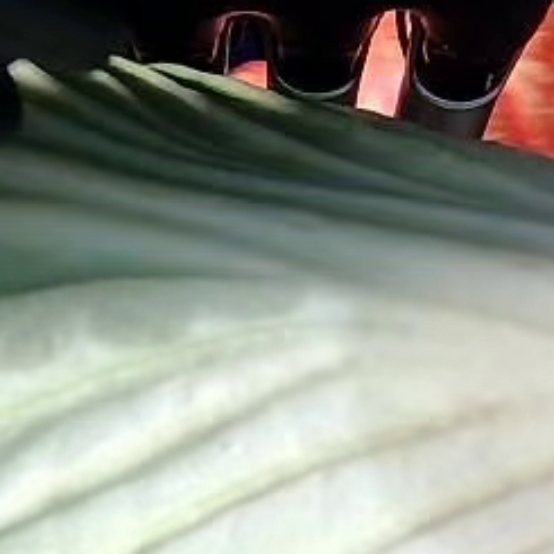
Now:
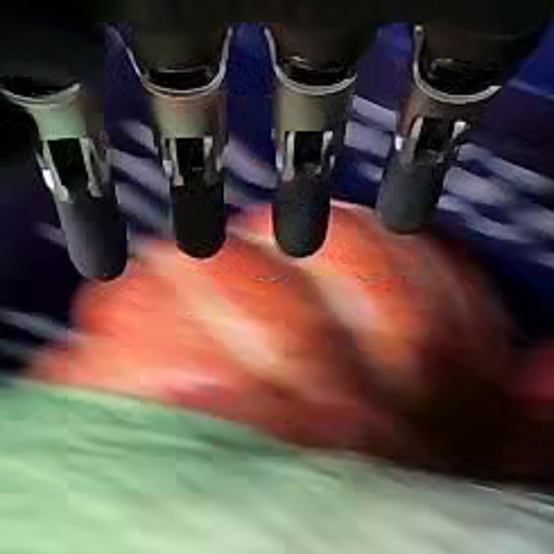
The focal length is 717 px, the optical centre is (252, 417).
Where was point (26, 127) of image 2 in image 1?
on the gripper
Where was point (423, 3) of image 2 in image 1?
on the gripper
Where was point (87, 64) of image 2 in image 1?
on the gripper
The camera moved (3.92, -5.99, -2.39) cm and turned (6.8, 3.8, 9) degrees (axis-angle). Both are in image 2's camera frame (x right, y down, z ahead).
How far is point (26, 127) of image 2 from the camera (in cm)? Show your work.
Match in image 1: it moves with the camera, so can't triangulate
Estimated depth: about 6.8 cm
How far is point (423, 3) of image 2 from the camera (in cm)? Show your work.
Match in image 1: it moves with the camera, so can't triangulate
Estimated depth: about 7.6 cm
